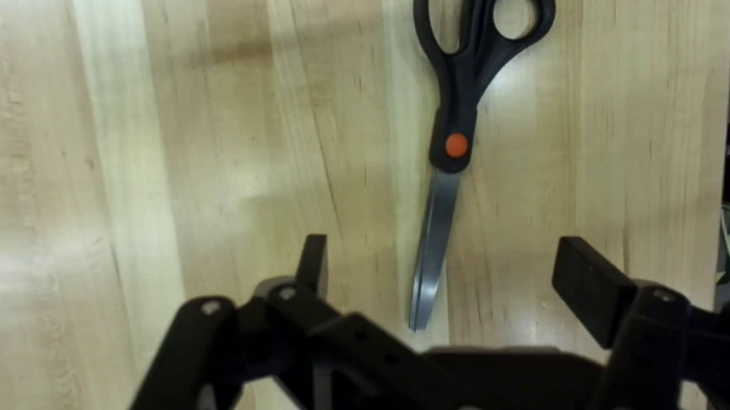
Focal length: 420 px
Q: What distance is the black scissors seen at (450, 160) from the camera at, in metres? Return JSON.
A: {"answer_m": 0.202}
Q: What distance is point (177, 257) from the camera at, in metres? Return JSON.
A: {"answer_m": 0.199}
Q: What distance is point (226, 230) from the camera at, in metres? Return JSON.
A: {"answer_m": 0.201}
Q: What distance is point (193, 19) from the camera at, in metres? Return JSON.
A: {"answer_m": 0.185}
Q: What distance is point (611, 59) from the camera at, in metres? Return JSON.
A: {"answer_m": 0.225}
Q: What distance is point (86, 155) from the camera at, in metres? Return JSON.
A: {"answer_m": 0.186}
